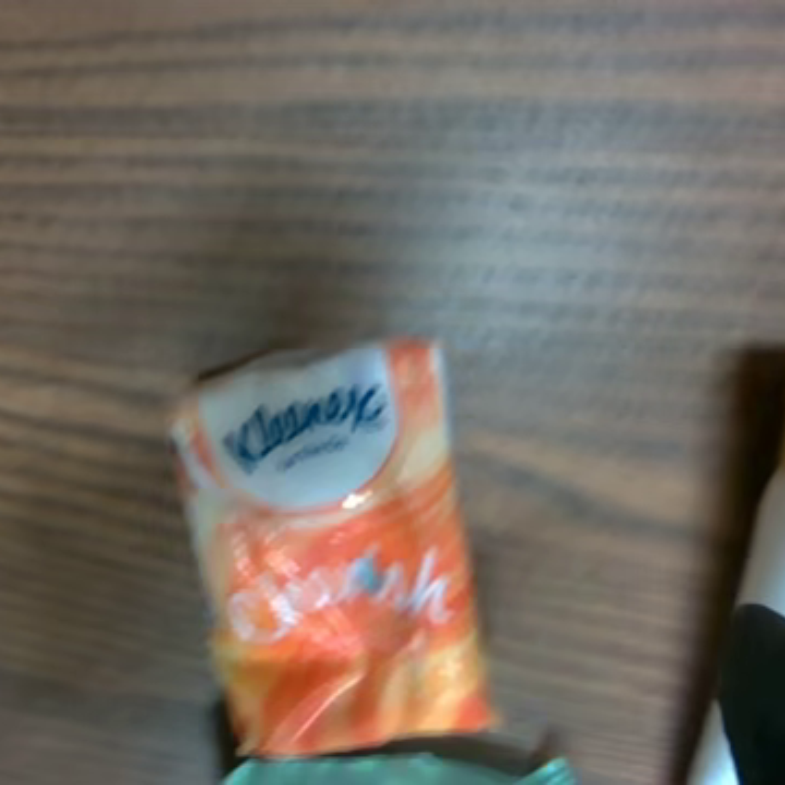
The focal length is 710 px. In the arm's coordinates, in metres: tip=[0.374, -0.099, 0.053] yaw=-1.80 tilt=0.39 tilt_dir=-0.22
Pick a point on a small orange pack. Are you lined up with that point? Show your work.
Small orange pack: pixel (310, 435)
Going straight down, the gripper lands at: (336, 573)
Error right in the picture: about -0.004 m
Error up in the picture: about 0.025 m
Picture right, in the arm's axes = (cos(yaw), sin(yaw)) = (cos(-1.80), sin(-1.80)) = (-0.227, -0.974)
Picture up, in the arm's axes = (-sin(yaw), cos(yaw)) = (0.974, -0.227)
Move = error right * picture right + error up * picture up = -0.004 * (-0.227, -0.974) + 0.025 * (0.974, -0.227) = (0.025, -0.002) m
Goal = tip + move = (0.374, -0.099) + (0.025, -0.002) = (0.399, -0.101) m
Distance to move = sqrt(0.025^2 + (-0.002)^2) = 0.025 m
Lined up (within 0.02 m)? 0.025 >= 0.02, so no
